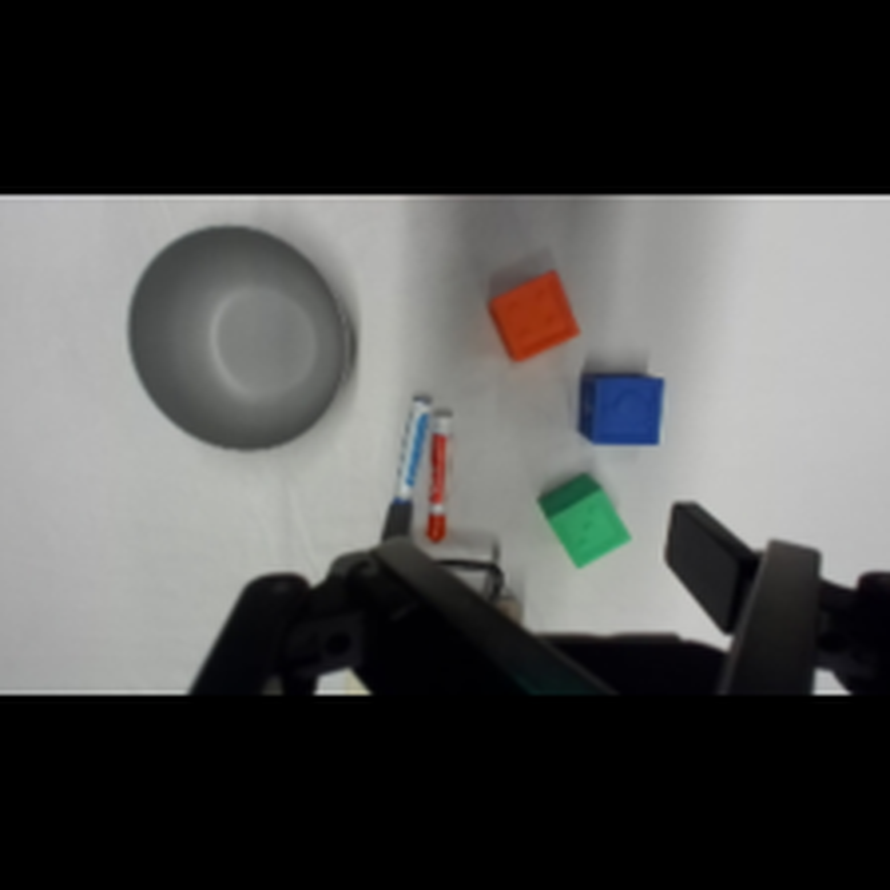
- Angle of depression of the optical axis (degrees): 79
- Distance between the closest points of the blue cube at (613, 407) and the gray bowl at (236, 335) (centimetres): 20
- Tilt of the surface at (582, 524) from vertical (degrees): 86
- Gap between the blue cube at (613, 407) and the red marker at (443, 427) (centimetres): 11
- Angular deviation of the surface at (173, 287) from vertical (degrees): 25
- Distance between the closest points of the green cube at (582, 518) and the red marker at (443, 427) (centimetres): 9
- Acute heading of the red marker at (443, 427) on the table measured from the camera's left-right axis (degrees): 87
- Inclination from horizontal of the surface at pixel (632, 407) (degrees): 1
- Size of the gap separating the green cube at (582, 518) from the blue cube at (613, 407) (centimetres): 4
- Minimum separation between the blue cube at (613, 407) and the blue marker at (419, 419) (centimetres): 13
